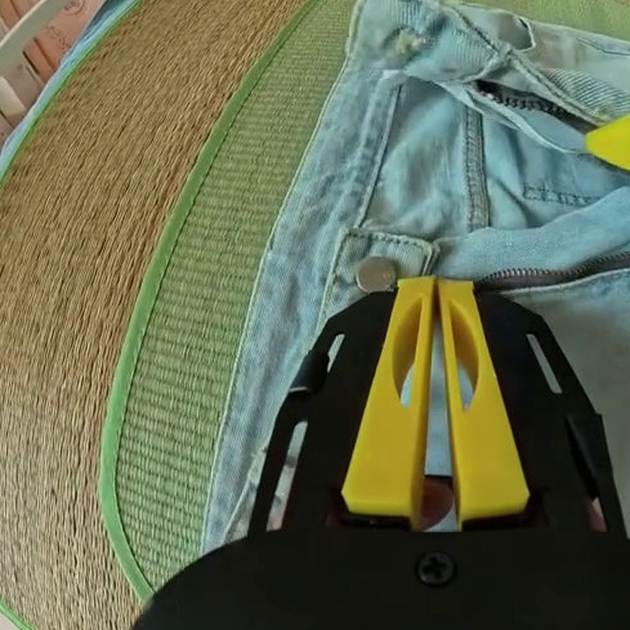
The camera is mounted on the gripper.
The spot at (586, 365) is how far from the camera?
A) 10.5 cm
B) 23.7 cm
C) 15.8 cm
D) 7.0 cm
C
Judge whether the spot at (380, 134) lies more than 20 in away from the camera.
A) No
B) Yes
A
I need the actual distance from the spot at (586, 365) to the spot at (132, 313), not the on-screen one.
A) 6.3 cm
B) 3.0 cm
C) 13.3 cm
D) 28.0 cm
D
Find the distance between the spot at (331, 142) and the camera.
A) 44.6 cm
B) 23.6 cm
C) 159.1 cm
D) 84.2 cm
B
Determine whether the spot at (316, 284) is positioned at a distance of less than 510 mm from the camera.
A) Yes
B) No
A
